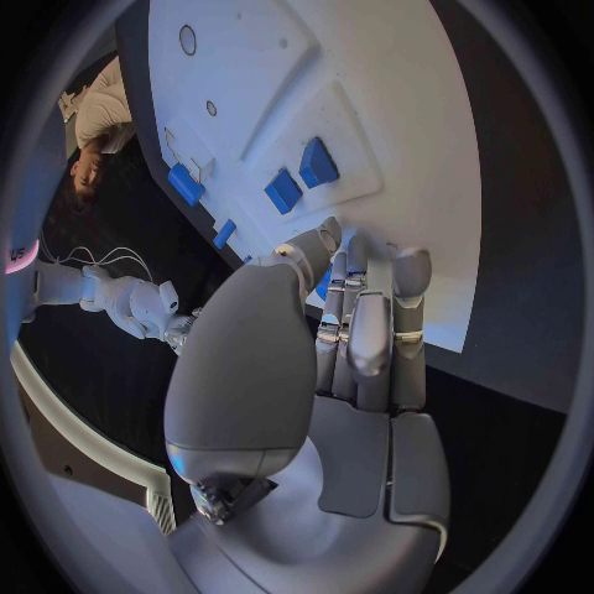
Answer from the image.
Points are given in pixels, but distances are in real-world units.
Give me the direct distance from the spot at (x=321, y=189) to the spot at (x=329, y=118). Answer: A straight line from the spot at (x=321, y=189) to the spot at (x=329, y=118) would be 42 mm long.
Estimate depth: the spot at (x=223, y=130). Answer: In this image, the depth of the spot at (x=223, y=130) is roughly 107 mm.
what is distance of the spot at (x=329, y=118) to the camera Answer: The camera sees the spot at (x=329, y=118) at a depth of 65 mm.
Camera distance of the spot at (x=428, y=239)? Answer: From where the picture was taken, the spot at (x=428, y=239) is about 86 mm away.
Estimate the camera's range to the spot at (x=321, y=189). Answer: The spot at (x=321, y=189) lies at roughly 105 mm from the camera.
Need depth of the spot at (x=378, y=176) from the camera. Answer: The distance from the camera to the spot at (x=378, y=176) is 78 mm.
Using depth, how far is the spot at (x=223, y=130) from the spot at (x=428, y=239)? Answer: The spot at (x=223, y=130) and the spot at (x=428, y=239) sit about 171 mm from each other.
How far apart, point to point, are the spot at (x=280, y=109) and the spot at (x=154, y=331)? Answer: distance from the spot at (x=280, y=109) to the spot at (x=154, y=331) is roughly 423 mm
